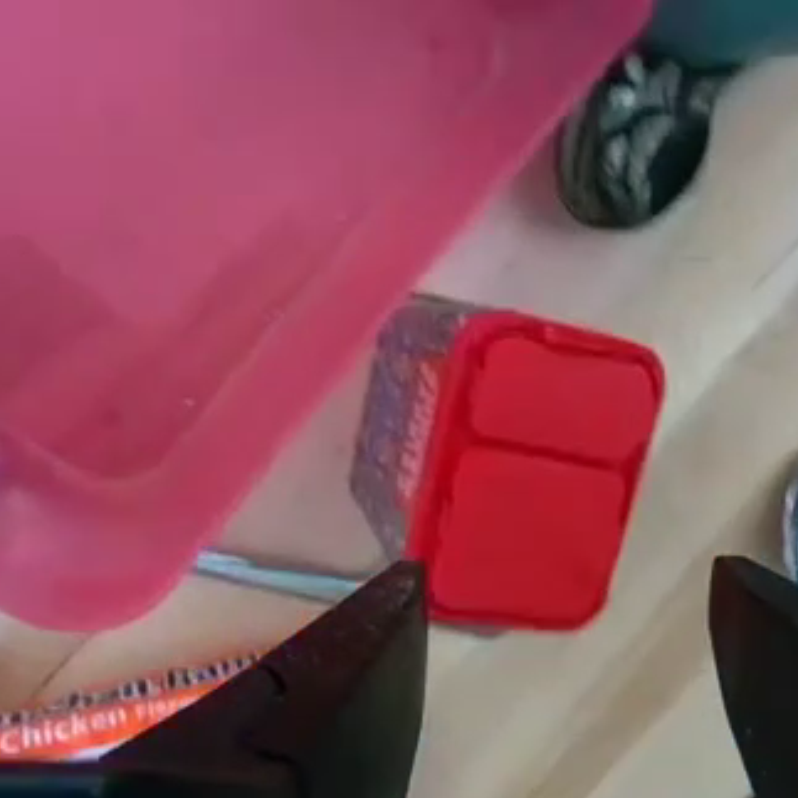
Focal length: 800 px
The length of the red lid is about 6.3cm.
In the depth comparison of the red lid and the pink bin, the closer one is the red lid.
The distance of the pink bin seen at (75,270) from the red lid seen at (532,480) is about 12.9cm.
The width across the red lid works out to 4.4cm.
